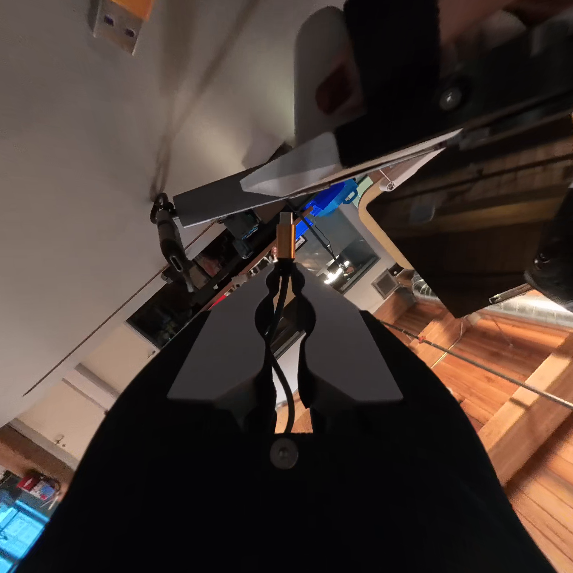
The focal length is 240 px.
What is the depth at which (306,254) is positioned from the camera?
4082 mm

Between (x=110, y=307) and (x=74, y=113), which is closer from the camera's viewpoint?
(x=74, y=113)

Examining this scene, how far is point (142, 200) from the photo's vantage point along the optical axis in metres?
0.189

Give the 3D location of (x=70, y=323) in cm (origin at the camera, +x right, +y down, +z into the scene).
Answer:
(-26.4, 4.5, 29.4)

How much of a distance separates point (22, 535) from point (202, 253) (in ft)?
17.015

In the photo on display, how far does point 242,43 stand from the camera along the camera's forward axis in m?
0.132

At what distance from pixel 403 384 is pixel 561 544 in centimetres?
281.6

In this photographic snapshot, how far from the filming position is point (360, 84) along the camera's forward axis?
89mm

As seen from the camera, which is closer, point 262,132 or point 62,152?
point 62,152

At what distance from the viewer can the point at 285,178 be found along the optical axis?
114 millimetres

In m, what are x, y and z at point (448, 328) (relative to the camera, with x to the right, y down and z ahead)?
(2.103, 0.546, 3.111)

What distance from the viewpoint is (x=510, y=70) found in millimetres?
63

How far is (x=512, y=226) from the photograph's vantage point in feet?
1.604

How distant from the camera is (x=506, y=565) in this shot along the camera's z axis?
0.037m

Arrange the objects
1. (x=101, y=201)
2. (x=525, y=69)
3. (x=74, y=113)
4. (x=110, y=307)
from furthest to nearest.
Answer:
(x=110, y=307) > (x=101, y=201) > (x=74, y=113) > (x=525, y=69)

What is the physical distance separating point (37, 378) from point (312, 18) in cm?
57.1

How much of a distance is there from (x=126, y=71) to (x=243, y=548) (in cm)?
15.3

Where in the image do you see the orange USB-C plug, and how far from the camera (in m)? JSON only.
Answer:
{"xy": [284, 237], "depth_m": 0.144}
